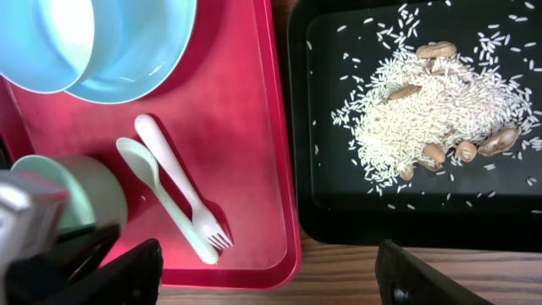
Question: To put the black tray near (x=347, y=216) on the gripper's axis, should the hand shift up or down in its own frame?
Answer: Down.

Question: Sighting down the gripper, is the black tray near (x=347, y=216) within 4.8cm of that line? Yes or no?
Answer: No.

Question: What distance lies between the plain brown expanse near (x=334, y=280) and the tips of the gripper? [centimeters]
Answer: 21.9cm.

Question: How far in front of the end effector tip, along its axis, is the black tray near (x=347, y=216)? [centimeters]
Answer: 13.2cm.

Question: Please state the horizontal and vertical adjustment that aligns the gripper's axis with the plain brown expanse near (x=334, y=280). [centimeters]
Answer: Right 6.6cm, down 16.5cm.

